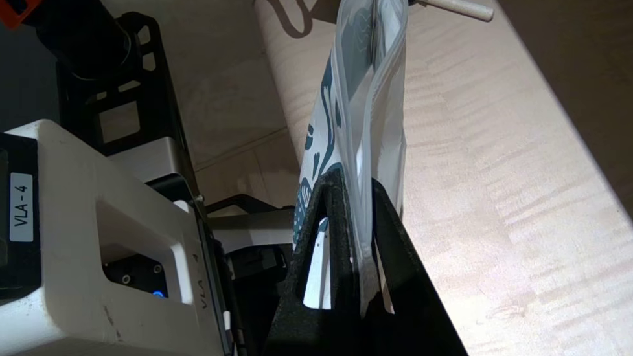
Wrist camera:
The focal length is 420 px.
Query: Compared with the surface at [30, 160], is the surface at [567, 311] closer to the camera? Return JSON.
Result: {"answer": false}
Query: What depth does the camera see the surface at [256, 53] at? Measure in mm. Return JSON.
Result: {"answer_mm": 1412}
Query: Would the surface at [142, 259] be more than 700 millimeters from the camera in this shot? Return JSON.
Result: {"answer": false}
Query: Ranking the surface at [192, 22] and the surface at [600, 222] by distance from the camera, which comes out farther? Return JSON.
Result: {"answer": "surface at [192, 22]"}
